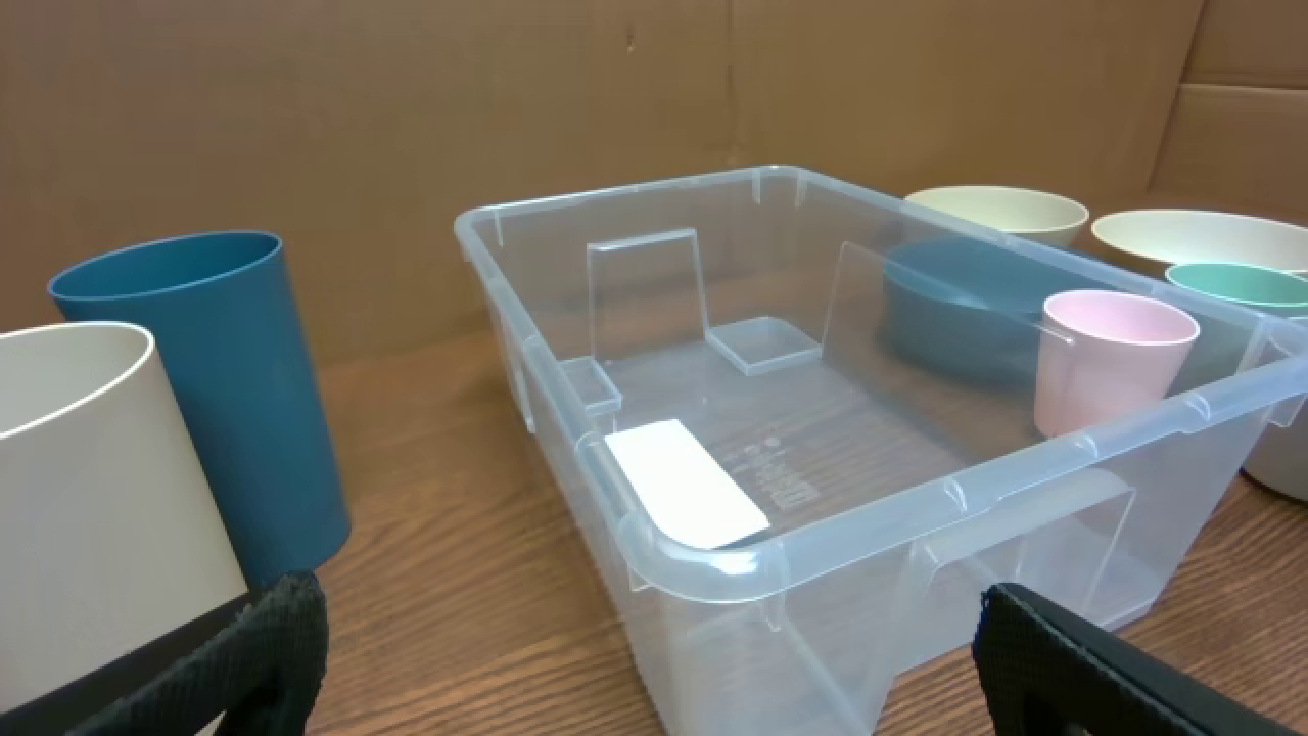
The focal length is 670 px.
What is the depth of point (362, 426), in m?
0.481
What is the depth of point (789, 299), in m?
0.568
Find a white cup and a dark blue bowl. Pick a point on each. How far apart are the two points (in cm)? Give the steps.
White cup: at (115, 548), depth ≈ 20.4 cm
Dark blue bowl: at (969, 289), depth ≈ 38.8 cm
Offset in the image plane ≈ 36.7 cm
Depth offset = 38.8 - 20.4 = 18.4 cm
Total distance = sqrt(offset in the image plane^2 + depth offset^2) = sqrt(36.7^2 + 18.4^2) = 41.1 cm
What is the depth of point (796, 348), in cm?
54.0
